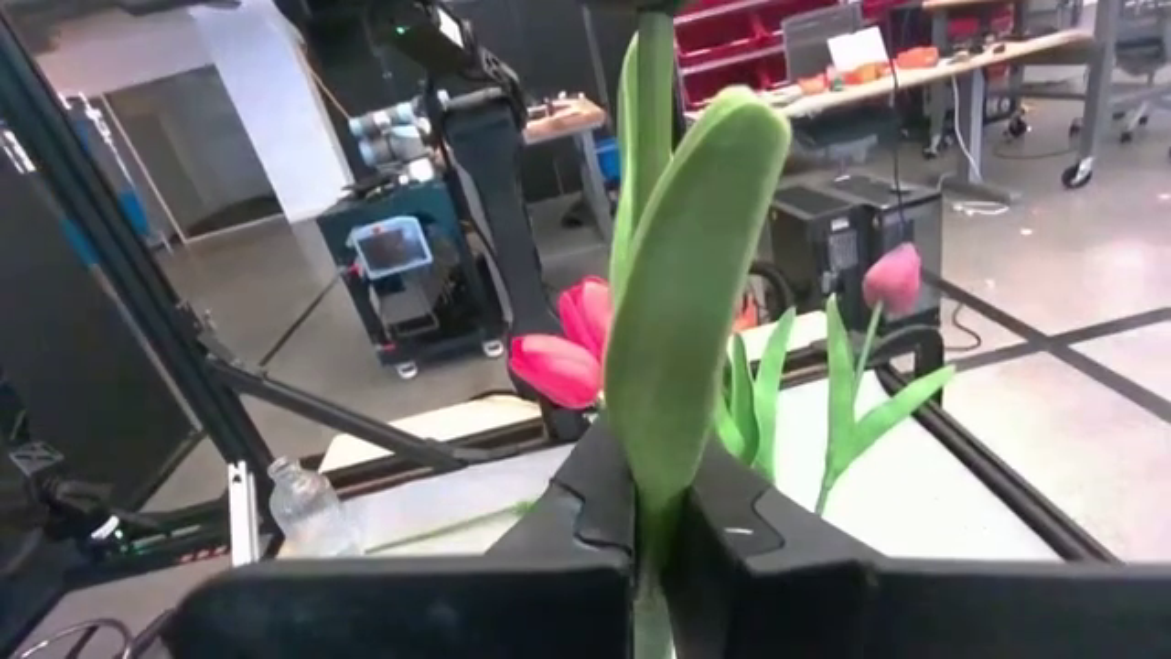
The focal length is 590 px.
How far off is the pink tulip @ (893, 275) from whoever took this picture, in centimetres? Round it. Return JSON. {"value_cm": 36}
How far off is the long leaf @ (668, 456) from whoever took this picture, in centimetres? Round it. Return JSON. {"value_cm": 8}
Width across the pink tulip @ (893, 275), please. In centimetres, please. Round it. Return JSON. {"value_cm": 3}
